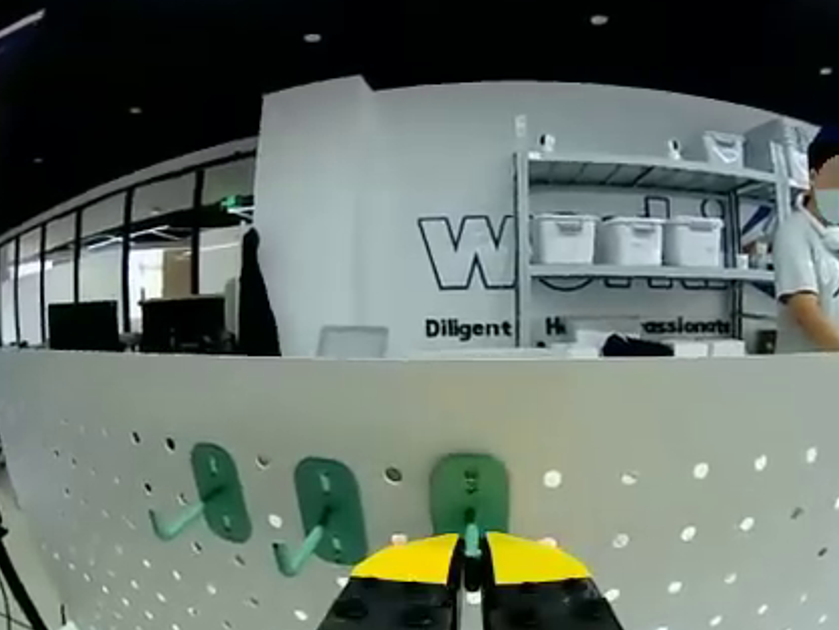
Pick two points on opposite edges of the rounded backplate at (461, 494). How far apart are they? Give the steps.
True span ≈ 2.6 cm
Endpoints: (429, 494), (510, 494)
Apparent span = 510 - 429 = 81 px
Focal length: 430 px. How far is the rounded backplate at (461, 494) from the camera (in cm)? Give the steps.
Depth = focal length * true span / apparent span = 430 * 2.6 / 81 = 13.8 cm
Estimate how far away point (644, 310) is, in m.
2.619
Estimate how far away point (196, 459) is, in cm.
14.2
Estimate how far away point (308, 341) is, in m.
2.591
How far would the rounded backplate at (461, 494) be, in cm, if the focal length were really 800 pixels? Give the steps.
Depth = focal length * true span / apparent span = 800 * 2.6 / 81 = 25.7 cm
